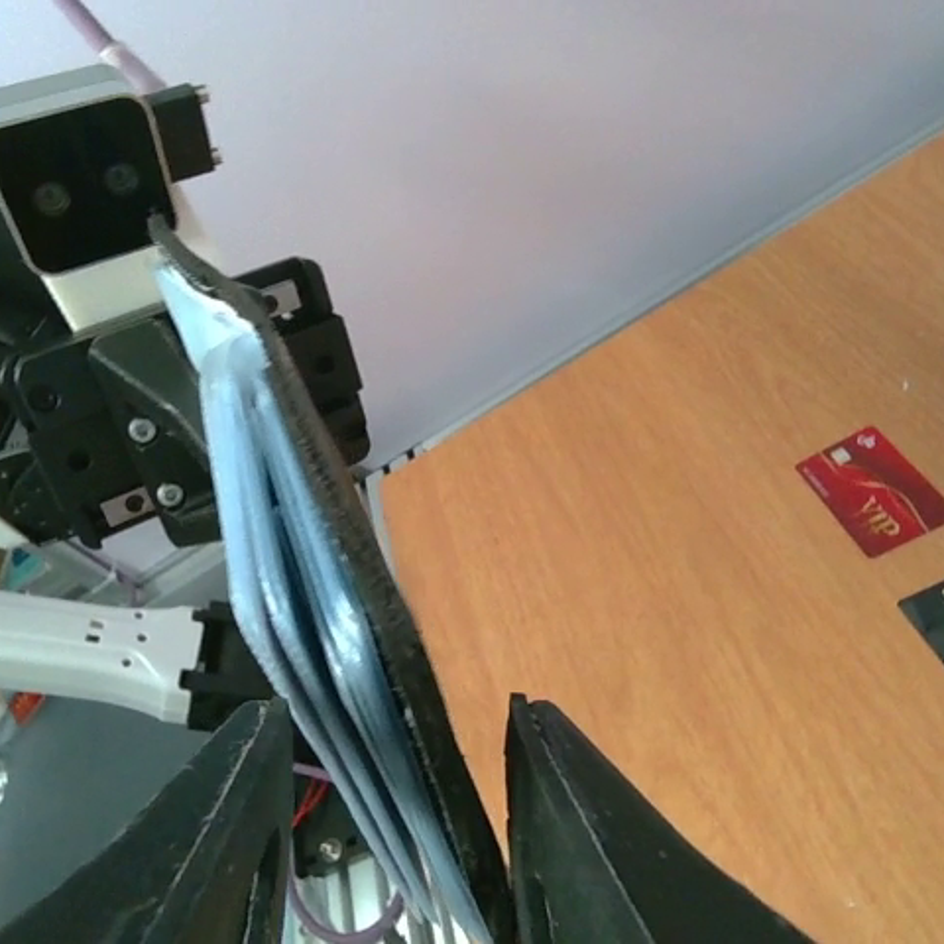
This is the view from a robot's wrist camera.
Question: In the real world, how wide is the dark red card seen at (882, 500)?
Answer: 5.4cm

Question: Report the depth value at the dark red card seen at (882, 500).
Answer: 46.4cm

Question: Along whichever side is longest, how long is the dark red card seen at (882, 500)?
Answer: 7.9cm

